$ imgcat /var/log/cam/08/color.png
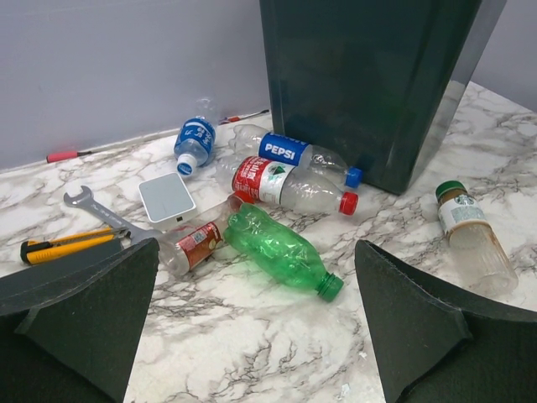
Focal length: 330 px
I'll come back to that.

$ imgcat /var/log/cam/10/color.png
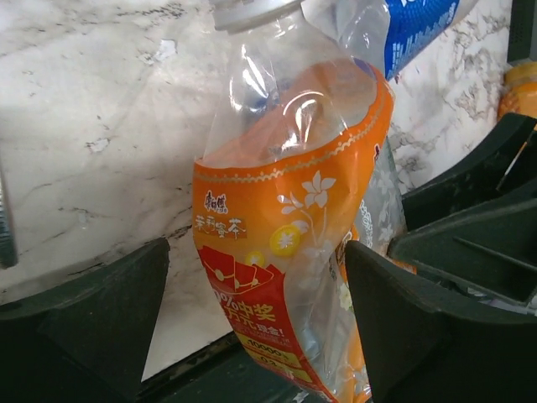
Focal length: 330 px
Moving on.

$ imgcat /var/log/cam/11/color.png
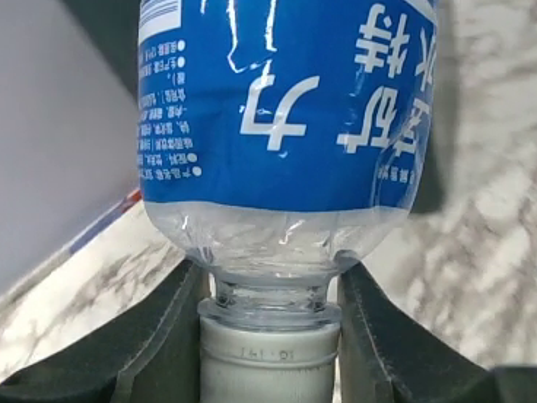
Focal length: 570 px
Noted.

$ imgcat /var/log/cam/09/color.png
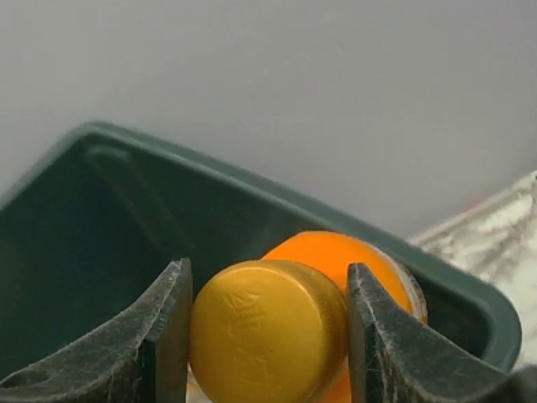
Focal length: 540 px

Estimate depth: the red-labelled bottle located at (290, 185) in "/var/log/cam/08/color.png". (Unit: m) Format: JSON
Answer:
{"result_m": 0.476}
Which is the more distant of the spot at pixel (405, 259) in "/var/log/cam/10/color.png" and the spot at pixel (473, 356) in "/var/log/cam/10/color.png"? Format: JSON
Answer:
{"result": "spot at pixel (405, 259) in \"/var/log/cam/10/color.png\""}
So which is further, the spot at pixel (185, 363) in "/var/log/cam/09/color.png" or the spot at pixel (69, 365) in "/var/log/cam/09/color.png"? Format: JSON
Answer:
{"result": "spot at pixel (185, 363) in \"/var/log/cam/09/color.png\""}
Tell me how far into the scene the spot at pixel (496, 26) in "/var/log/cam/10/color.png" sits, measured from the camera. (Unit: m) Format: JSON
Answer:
{"result_m": 0.414}
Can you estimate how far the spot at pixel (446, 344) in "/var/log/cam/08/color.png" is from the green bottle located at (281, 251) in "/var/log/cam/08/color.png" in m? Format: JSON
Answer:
{"result_m": 0.316}
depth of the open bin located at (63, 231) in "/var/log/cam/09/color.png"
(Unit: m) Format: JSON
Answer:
{"result_m": 0.383}
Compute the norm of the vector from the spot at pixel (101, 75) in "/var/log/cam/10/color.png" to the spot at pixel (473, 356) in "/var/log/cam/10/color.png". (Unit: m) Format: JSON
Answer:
{"result_m": 0.155}
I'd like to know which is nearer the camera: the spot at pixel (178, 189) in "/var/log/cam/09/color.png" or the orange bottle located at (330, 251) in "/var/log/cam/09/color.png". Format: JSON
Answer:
{"result": "orange bottle located at (330, 251) in \"/var/log/cam/09/color.png\""}
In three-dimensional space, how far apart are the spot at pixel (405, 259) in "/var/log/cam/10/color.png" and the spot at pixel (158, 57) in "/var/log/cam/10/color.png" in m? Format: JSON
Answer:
{"result_m": 0.167}
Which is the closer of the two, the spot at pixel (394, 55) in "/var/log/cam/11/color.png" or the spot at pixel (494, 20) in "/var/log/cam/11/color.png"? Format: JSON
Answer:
{"result": "spot at pixel (394, 55) in \"/var/log/cam/11/color.png\""}
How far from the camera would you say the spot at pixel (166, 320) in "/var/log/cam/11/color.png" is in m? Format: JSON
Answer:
{"result_m": 0.101}
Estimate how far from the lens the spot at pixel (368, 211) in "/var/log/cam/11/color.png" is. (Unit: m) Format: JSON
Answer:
{"result_m": 0.107}
